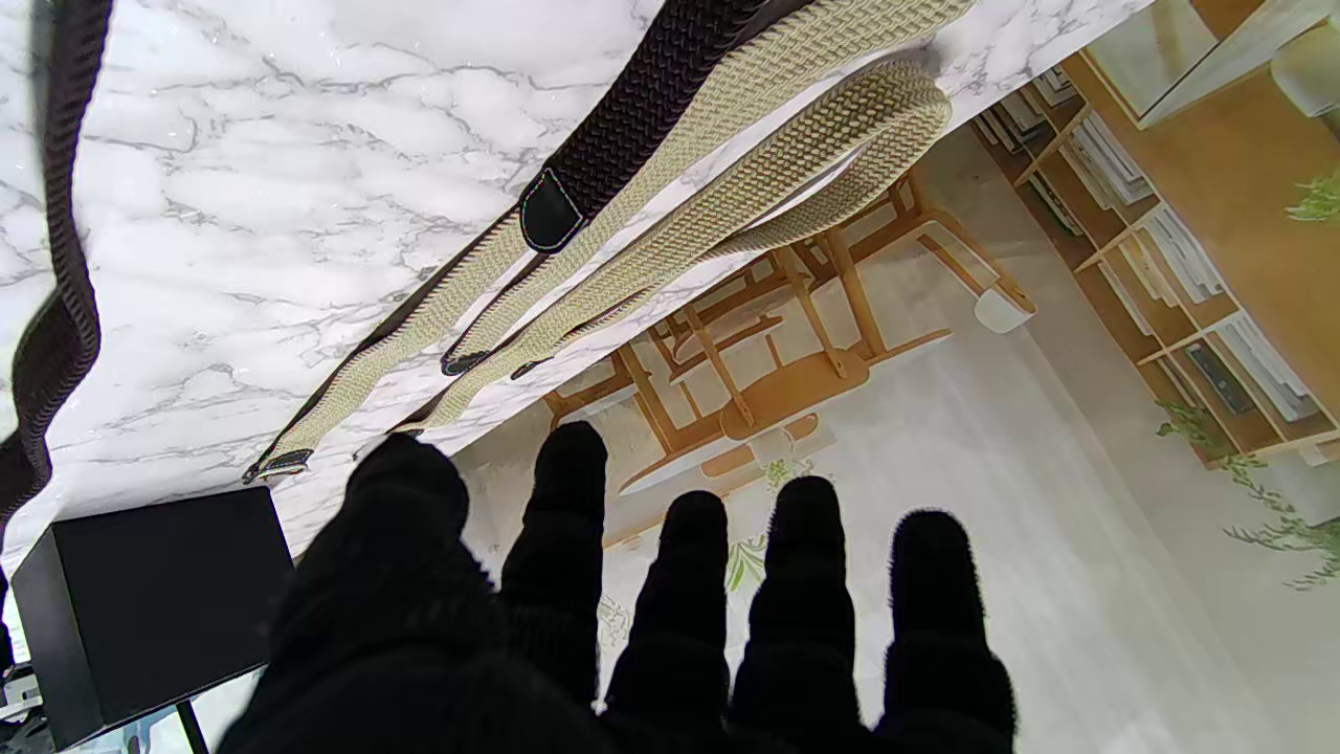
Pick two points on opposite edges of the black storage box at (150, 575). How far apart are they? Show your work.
Real size ~ 14.5 cm
Opposite edges: (132, 509), (185, 696)
Apparent size = sqrt((185 - 132)**2 + (696 - 509)**2) = 194 px
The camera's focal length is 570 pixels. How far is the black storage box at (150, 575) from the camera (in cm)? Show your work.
Distance = focal length * real size / apparent size = 570 * 14.5 / 194 = 42.6 cm
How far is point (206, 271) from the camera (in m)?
0.234
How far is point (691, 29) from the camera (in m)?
0.215
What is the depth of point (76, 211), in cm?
18.2
